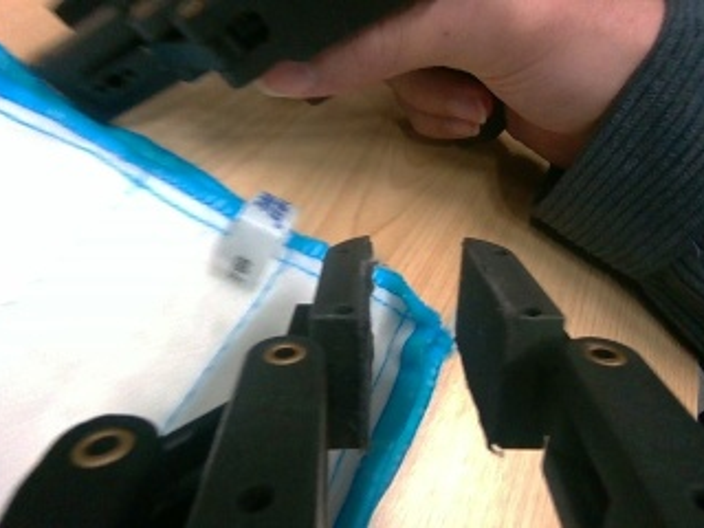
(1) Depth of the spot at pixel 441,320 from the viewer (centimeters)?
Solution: 14.9 centimeters
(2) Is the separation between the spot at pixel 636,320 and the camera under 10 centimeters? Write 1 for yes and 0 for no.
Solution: 0
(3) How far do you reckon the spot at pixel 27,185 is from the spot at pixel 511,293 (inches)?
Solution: 5.2 inches
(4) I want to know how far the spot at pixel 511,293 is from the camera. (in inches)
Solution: 3.2 inches
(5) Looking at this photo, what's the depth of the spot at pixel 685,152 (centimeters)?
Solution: 13.5 centimeters
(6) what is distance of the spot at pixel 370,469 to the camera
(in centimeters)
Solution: 11.6 centimeters
